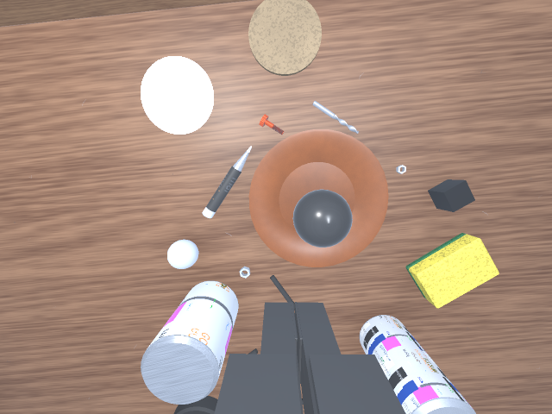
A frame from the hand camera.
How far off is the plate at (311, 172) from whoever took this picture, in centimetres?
roughly 27.4 centimetres

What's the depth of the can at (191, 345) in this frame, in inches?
roughly 7.7 inches

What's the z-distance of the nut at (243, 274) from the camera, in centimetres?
roughly 29.7 centimetres

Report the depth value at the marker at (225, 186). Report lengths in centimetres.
roughly 26.7 centimetres

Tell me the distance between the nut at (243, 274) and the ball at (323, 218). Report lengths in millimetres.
roughly 147 millimetres

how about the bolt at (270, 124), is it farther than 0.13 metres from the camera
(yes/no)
yes

